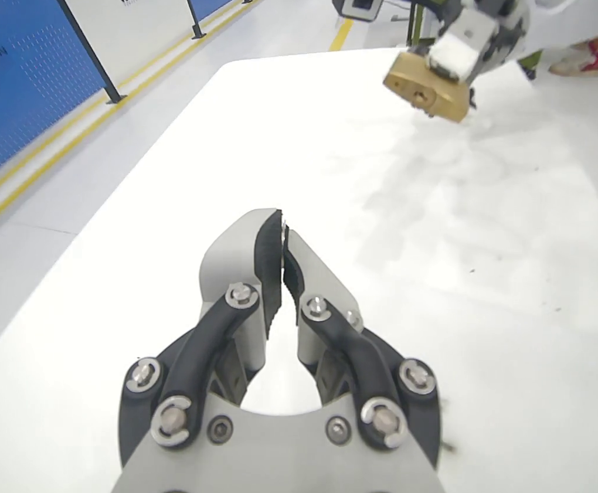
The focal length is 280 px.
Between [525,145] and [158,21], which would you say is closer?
[525,145]

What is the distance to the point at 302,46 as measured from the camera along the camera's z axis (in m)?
2.24

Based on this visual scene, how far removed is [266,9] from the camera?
10.044ft

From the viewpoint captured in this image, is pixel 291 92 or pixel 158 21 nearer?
pixel 291 92

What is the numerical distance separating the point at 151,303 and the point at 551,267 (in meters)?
0.36

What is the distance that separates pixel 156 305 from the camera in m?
0.27

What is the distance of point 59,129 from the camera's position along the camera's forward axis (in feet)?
5.75

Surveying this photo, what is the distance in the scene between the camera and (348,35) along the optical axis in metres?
2.24

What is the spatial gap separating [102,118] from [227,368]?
8.047 ft

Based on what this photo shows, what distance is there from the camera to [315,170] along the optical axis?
13.99 inches

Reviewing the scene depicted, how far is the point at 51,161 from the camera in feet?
5.22

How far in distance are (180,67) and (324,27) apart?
1345 mm

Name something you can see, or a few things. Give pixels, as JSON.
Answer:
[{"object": "keyhole", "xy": [420, 95]}]

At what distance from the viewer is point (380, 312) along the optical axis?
0.23 metres

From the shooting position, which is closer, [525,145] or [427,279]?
[427,279]

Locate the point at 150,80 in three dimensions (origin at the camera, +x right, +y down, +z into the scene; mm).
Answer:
(-1234, -1383, 2180)

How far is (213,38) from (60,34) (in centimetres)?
148.1

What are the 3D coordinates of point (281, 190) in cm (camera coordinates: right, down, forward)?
(-2.2, -6.9, 34.2)
